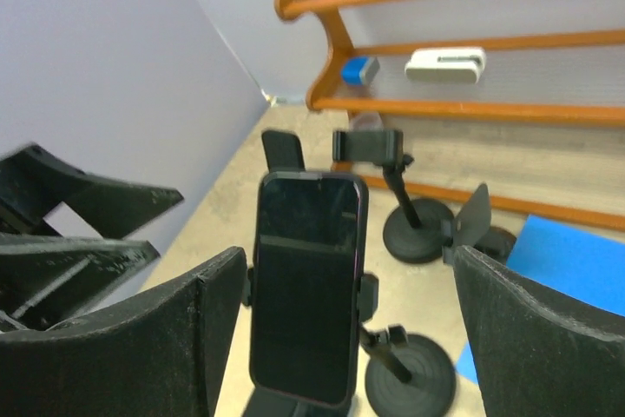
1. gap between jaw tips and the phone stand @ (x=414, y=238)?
16.3 in.
